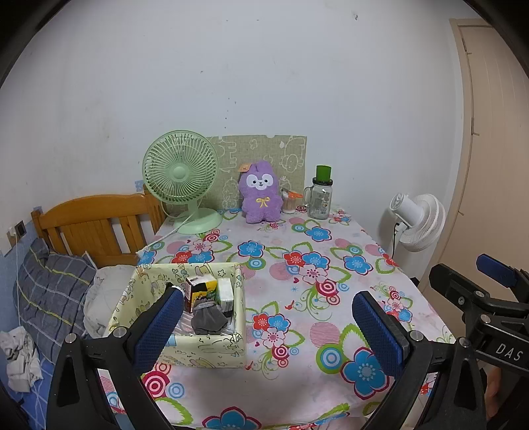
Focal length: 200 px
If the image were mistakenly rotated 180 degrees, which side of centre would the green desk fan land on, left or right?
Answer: right
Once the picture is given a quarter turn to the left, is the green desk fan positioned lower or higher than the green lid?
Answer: lower
